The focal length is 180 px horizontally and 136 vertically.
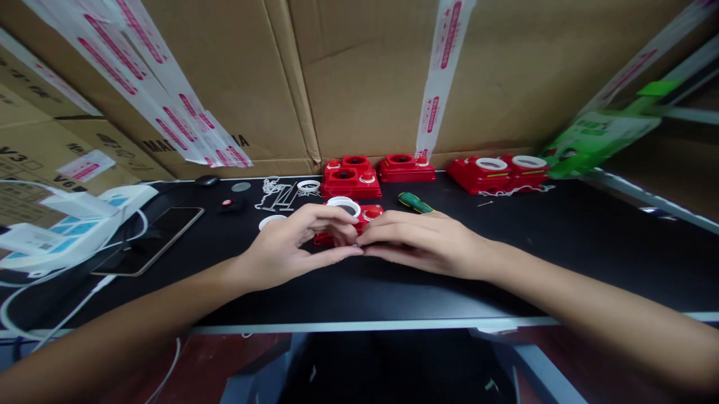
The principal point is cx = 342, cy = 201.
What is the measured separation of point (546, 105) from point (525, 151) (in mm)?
124

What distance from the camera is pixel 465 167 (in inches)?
15.42

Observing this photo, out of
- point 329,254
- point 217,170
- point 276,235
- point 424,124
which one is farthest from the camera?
point 217,170

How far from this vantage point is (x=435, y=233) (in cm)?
14.2

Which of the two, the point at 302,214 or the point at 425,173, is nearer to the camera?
the point at 302,214

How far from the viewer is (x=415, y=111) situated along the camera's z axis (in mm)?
344

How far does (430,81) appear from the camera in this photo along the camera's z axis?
305 millimetres

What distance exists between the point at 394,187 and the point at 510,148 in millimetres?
303

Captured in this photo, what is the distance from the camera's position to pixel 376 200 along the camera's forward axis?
38.3 centimetres

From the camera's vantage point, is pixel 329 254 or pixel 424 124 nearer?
pixel 329 254

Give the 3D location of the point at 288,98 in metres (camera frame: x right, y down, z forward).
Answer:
(-0.099, -0.249, 0.320)

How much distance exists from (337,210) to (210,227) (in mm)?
317

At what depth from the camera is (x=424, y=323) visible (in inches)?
8.07

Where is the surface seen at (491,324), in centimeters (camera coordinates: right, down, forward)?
(18.0, 19.6, 21.1)

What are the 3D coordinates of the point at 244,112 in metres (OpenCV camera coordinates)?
(-0.187, -0.227, 0.338)

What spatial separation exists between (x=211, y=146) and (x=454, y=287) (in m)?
0.56

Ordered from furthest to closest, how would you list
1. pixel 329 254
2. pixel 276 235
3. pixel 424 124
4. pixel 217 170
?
pixel 217 170 → pixel 424 124 → pixel 329 254 → pixel 276 235

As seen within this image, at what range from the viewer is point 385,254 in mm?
181

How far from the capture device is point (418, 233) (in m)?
0.14

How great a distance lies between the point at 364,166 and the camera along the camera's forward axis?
15.27 inches

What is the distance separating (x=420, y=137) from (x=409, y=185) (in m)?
0.14

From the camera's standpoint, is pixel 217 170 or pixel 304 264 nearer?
pixel 304 264

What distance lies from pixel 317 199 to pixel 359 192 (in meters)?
0.10
